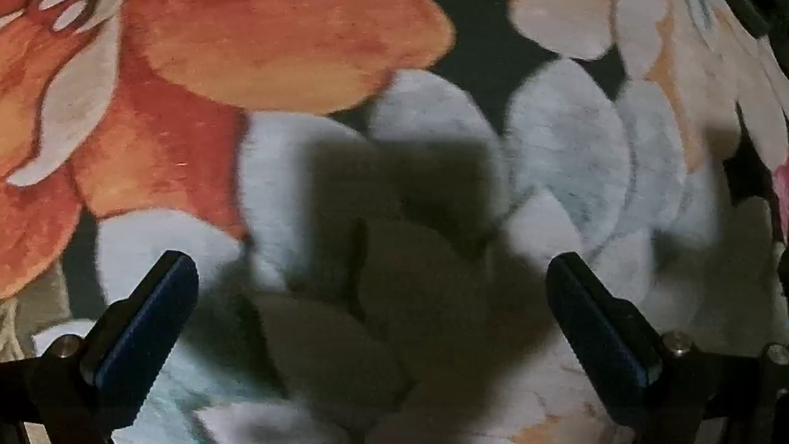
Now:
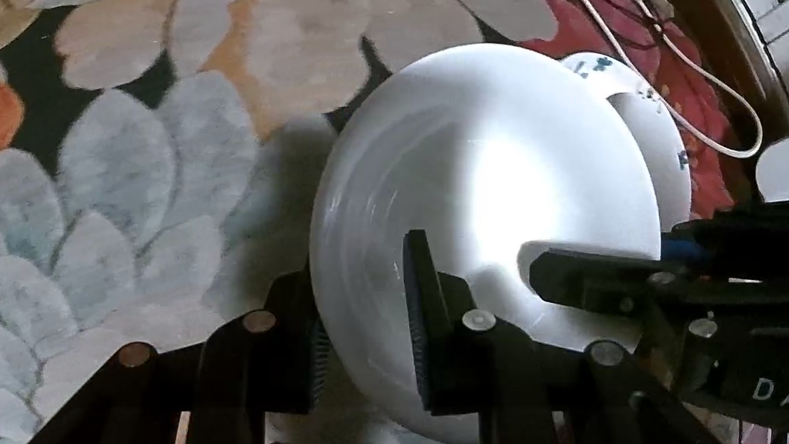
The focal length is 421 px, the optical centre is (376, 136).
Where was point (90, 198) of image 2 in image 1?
[544, 176]
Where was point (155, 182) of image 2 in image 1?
[613, 180]
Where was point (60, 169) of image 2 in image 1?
[510, 128]
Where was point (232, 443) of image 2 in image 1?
on the gripper
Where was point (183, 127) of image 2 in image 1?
[637, 130]
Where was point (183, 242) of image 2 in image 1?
[629, 254]
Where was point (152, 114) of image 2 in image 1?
[610, 105]
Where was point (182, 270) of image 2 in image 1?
[623, 284]
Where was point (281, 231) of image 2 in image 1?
[693, 261]
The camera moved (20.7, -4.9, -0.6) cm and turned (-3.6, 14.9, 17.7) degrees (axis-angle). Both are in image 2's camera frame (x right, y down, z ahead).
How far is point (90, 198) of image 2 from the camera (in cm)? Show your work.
Match in image 1: (544, 176)
Lens distortion: too large to triangulate
Estimated depth ≈ 21.3 cm
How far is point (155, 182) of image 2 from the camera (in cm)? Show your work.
Match in image 1: (613, 180)
Lens distortion: too large to triangulate
Estimated depth ≈ 23.1 cm
